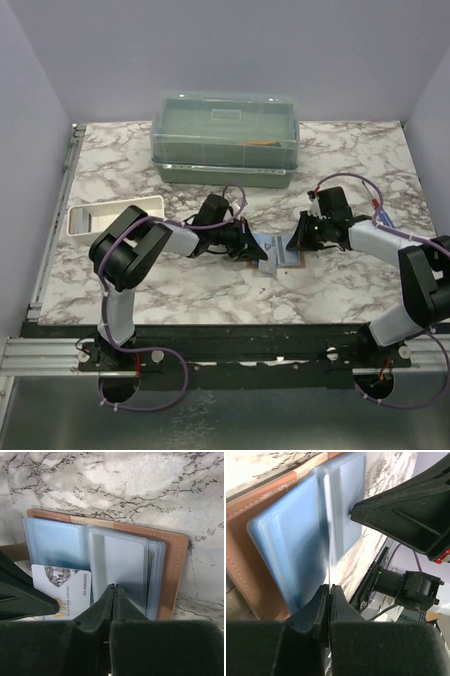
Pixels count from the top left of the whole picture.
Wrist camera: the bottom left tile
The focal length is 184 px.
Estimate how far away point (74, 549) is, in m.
0.16
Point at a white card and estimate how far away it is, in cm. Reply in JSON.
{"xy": [61, 584], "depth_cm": 17.1}
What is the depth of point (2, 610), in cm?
17.5
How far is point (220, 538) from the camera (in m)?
0.11
